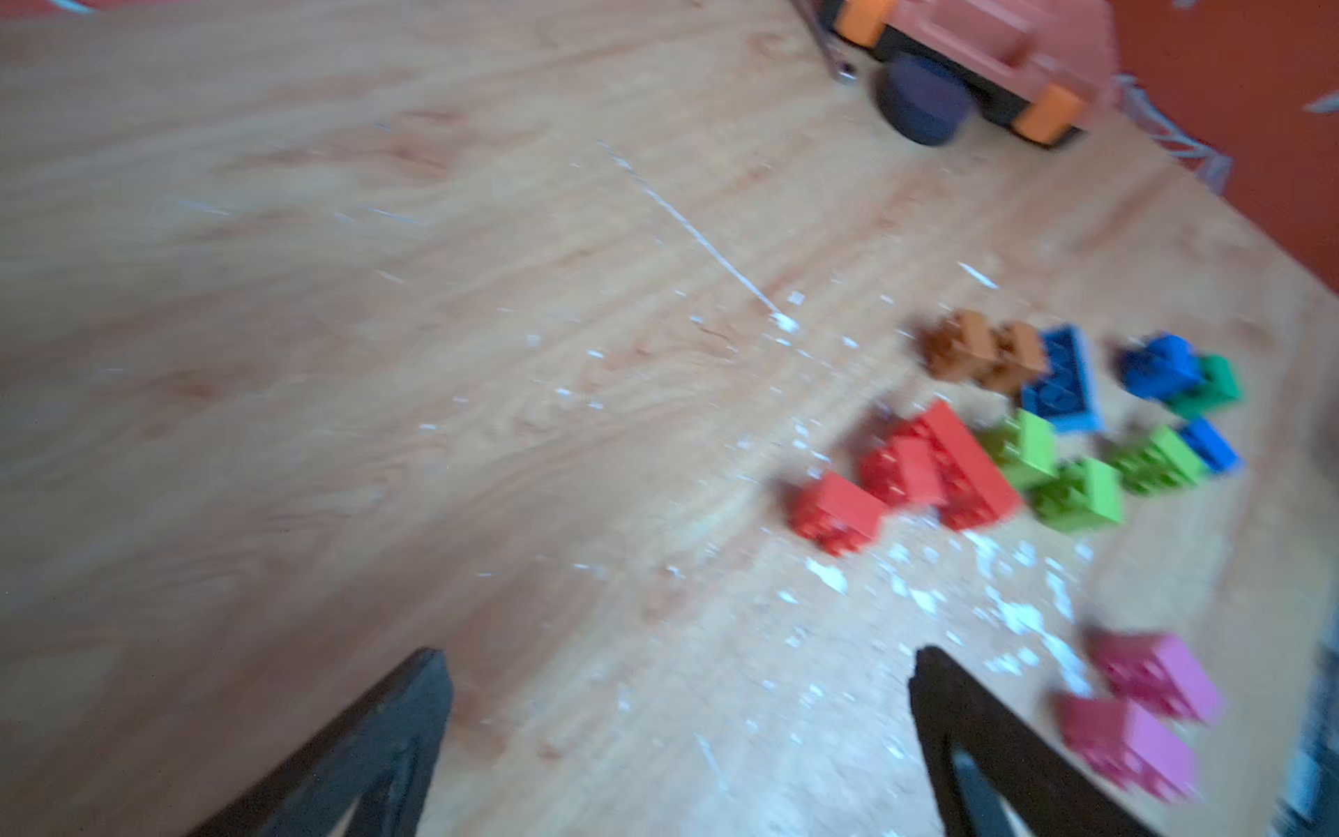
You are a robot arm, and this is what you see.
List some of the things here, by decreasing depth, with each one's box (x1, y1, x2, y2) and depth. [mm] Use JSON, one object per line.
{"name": "dark blue round object", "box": [878, 53, 973, 146], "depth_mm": 390}
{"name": "green toy brick", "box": [1166, 356, 1243, 421], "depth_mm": 316}
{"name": "blue toy brick", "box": [1123, 334, 1204, 400], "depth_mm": 315}
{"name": "blue toy brick", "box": [1178, 417, 1241, 474], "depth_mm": 291}
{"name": "blue toy brick", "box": [1022, 325, 1104, 434], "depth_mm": 287}
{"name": "brown toy brick", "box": [980, 322, 1051, 395], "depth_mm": 281}
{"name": "green toy brick", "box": [1110, 426, 1210, 497], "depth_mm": 280}
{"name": "brown toy brick", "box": [926, 309, 997, 381], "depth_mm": 279}
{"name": "green toy brick", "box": [1032, 458, 1123, 533], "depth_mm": 254}
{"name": "green toy brick", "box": [977, 409, 1058, 491], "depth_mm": 253}
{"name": "red toy brick", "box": [893, 401, 1022, 531], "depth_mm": 237}
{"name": "red toy brick", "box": [860, 436, 946, 509], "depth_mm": 231}
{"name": "pink toy brick", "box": [1092, 633, 1223, 724], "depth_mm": 223}
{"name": "red toy brick", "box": [790, 472, 886, 556], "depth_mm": 215}
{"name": "pink toy brick", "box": [1059, 695, 1195, 802], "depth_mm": 208}

